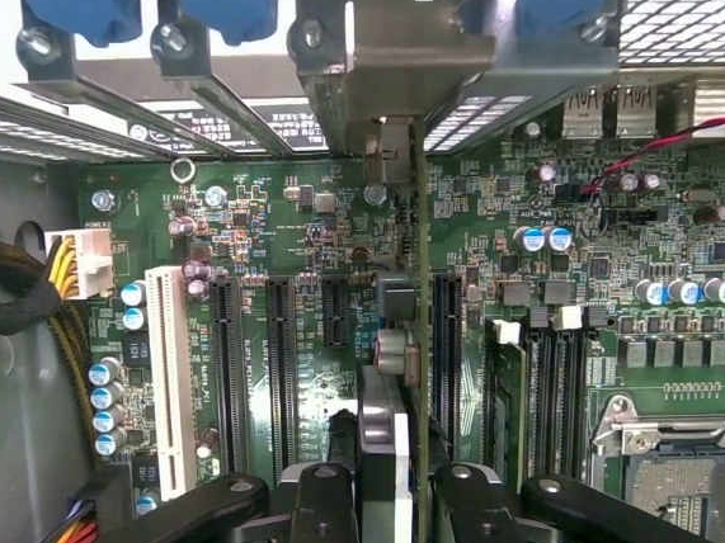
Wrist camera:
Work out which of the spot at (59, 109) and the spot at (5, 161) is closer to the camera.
the spot at (59, 109)
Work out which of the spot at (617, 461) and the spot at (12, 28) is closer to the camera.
the spot at (12, 28)
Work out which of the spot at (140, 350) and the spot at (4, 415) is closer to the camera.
the spot at (4, 415)
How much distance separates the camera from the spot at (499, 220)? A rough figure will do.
18 centimetres
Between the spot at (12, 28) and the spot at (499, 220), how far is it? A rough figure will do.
15 centimetres
